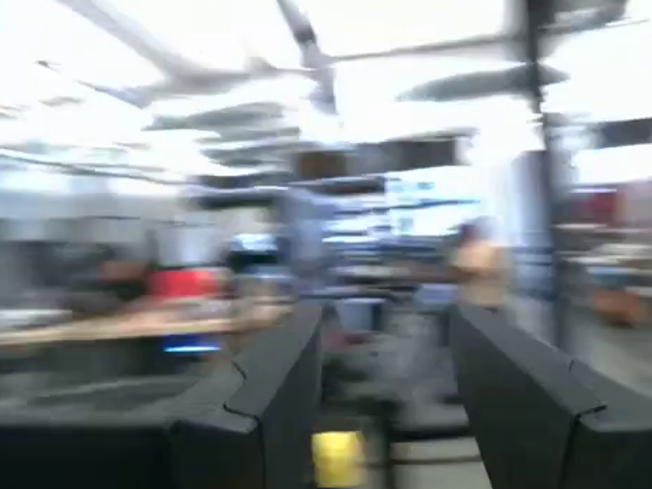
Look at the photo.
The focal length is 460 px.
* **sensor-to-point at (175, 379) distance (centimetres):** 260.2
* **est. distance the point at (175, 379) to the point at (530, 372) (centimetres):** 277.9
* **depth of the point at (544, 476) (centimetres):** 6.4
* **closer to camera (the point at (209, 91) vs the point at (213, 394)):** point at (213, 394)
* **the point at (530, 372) distance from viewpoint (centimetres):** 6.9
